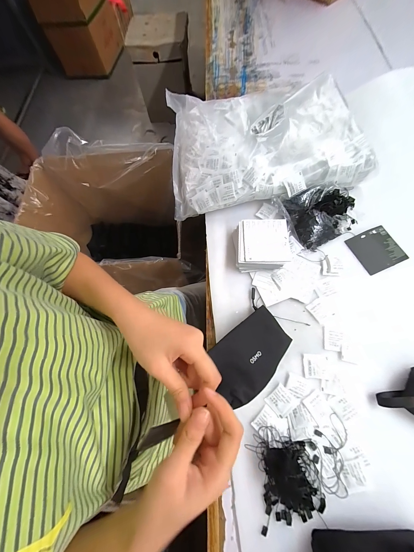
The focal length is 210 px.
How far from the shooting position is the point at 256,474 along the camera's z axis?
32.0cm

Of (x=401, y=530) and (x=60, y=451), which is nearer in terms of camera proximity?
(x=60, y=451)

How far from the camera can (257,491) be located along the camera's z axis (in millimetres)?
314

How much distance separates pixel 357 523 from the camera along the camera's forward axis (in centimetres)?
29.2

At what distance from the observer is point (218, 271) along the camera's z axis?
1.449 ft

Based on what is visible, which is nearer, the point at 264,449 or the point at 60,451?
the point at 60,451

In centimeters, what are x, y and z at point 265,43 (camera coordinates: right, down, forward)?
(23.0, -90.9, 80.3)

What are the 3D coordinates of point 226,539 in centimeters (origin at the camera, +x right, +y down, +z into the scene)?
(2.9, 38.5, 30.0)

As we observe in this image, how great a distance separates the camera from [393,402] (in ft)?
1.080

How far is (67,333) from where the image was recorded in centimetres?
21.3

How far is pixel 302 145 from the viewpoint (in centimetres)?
46.7

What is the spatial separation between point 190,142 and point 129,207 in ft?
1.978

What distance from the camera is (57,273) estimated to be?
0.283 meters

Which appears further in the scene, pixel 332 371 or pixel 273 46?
pixel 273 46

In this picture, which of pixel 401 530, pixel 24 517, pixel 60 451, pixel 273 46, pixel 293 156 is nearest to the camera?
pixel 24 517

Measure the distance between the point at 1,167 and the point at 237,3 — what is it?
150.2 cm

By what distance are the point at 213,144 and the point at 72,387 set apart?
511 millimetres

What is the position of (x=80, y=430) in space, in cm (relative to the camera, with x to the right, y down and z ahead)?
(-12.8, 15.6, 20.7)

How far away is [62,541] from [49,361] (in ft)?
0.500

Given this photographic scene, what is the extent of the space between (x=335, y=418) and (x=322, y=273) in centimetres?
26.0

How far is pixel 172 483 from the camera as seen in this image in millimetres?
167

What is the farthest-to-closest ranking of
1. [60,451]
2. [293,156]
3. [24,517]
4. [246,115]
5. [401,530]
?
1. [246,115]
2. [293,156]
3. [401,530]
4. [60,451]
5. [24,517]

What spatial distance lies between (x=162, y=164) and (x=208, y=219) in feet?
1.640
